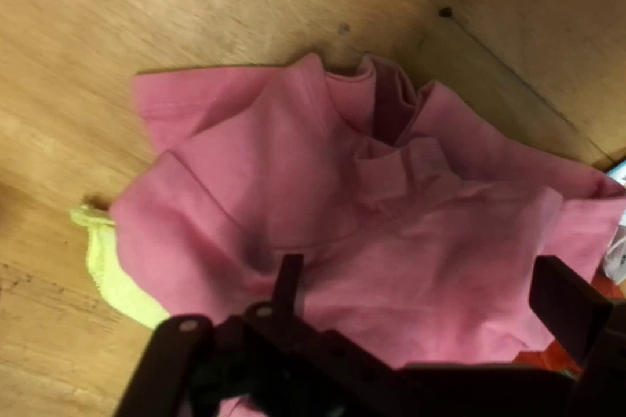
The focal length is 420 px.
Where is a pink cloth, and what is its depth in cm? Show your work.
Location: (349, 169)
Opposite edges: (158, 158), (598, 262)
Size in the image = √((598 - 158)² + (262 - 158)²) = 452 px
Actual size ≈ 21.4 cm
Depth = focal length × actual size / size in the image = 420 × 21.4 / 452 = 19.9 cm
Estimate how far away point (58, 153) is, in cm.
20.9
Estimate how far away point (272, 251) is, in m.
0.19
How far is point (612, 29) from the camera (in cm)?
20.5
